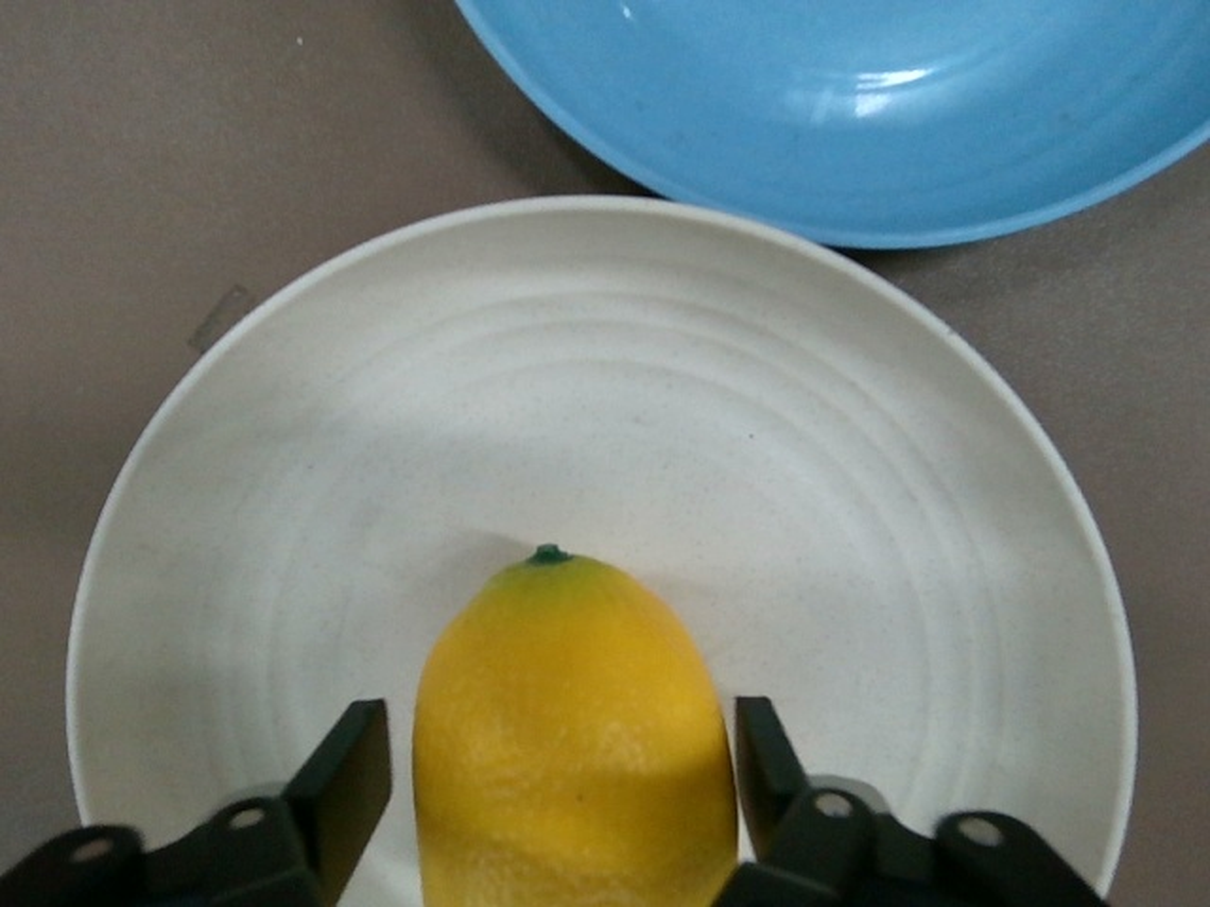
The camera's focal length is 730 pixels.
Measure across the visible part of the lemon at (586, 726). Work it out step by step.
Physical span: about 5.6 cm
Edges: (414, 726), (725, 726)
Apparent span = 725 - 414 = 311 px
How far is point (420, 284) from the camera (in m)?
0.151
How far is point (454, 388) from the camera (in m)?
0.168
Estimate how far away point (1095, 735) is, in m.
0.149
